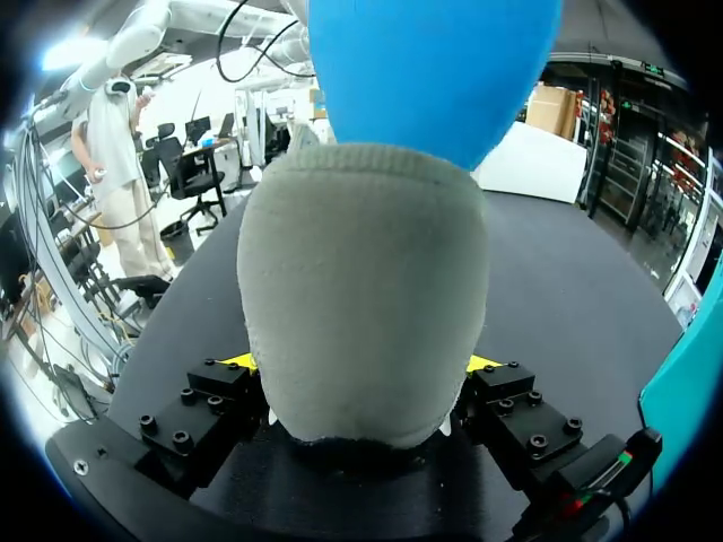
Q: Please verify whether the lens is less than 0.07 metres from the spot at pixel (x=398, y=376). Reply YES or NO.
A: YES
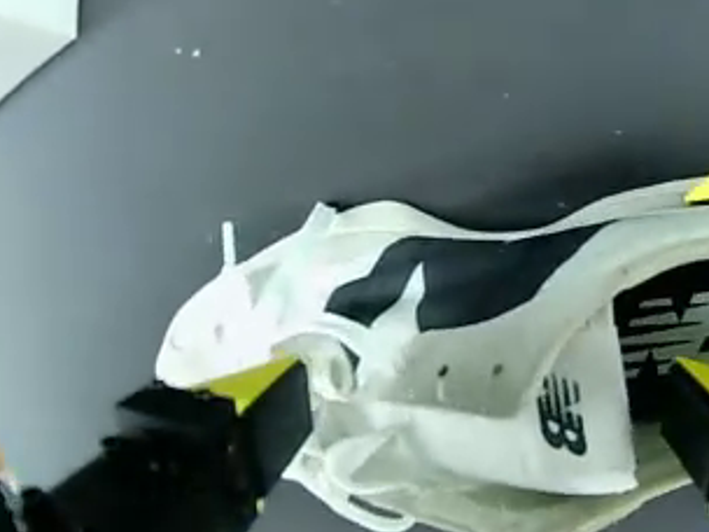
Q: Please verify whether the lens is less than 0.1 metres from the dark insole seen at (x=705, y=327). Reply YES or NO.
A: NO
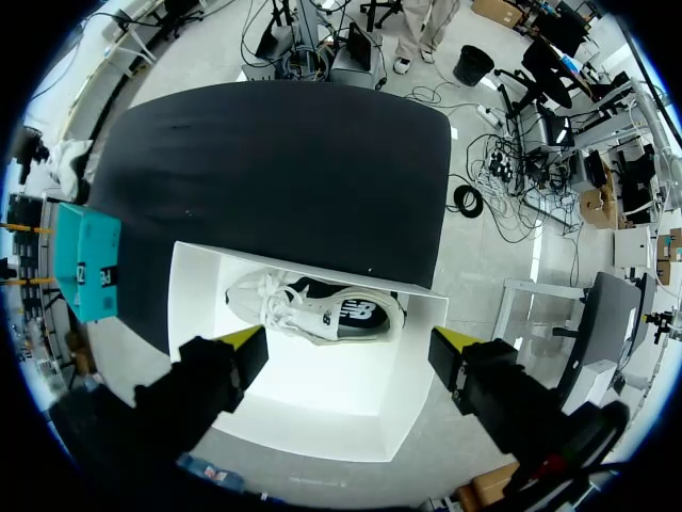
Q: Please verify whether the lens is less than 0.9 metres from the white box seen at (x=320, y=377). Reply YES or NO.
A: YES
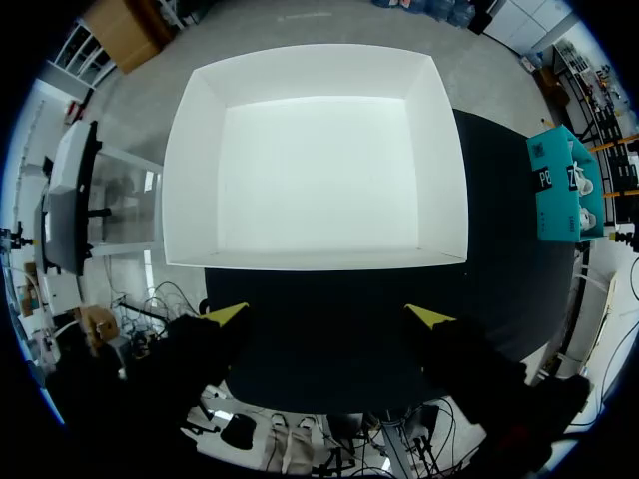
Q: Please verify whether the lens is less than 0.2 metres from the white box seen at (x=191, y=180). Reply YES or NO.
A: NO
